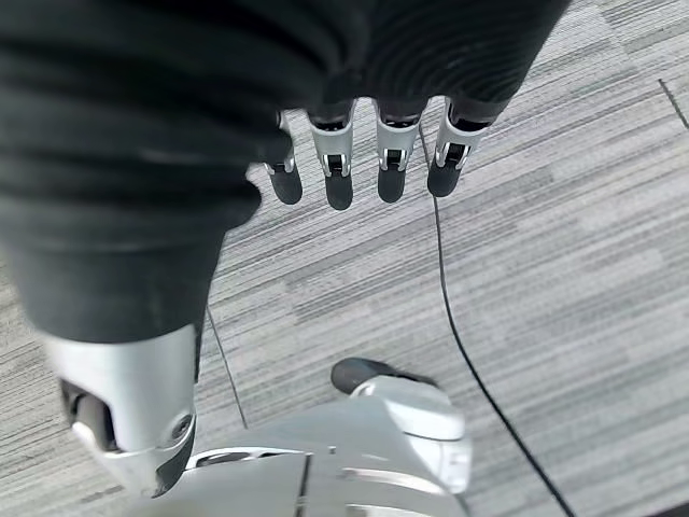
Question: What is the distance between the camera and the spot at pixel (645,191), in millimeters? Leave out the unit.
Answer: 601

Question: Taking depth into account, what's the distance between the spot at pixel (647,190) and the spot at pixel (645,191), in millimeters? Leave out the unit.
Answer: 4

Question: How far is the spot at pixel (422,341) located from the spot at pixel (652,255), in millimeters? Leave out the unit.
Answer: 428

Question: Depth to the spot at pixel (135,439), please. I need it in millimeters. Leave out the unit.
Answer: 73

